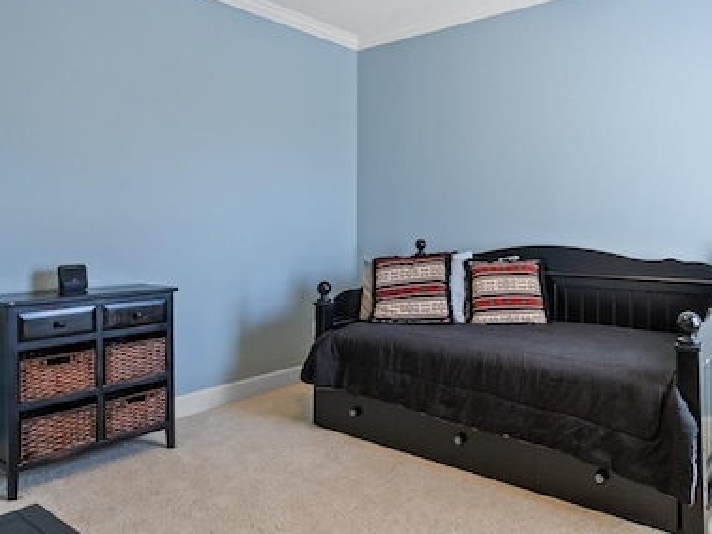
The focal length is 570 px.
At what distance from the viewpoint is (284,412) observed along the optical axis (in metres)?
3.53

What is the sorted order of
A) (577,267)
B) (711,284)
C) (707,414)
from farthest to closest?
(577,267)
(711,284)
(707,414)

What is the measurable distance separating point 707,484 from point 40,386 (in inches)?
109

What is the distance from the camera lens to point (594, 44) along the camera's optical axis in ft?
10.1

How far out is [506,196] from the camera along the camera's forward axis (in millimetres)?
3584

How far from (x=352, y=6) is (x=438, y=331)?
2.28 m

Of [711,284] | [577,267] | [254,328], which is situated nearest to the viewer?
[711,284]

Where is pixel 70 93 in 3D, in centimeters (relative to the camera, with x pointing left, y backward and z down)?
(142, -305, -89)

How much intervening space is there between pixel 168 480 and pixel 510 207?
2.39 metres

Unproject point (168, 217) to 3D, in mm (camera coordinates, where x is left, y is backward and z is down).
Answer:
(1060, -3456, -297)

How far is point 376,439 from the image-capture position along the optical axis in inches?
117

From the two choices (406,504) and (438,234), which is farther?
(438,234)

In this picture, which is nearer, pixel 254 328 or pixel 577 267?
pixel 577 267

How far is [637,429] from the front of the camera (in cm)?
199

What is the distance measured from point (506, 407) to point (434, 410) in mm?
379

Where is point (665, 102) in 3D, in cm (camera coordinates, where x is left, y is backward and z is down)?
(-168, -283, -89)

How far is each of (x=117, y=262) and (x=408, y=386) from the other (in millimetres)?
1707

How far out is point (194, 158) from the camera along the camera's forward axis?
11.6ft

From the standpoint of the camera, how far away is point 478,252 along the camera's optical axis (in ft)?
12.2

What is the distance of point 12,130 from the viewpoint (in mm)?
2886

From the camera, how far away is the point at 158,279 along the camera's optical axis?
3.44 meters

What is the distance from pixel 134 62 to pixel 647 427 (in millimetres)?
3107

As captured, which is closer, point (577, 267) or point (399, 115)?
point (577, 267)
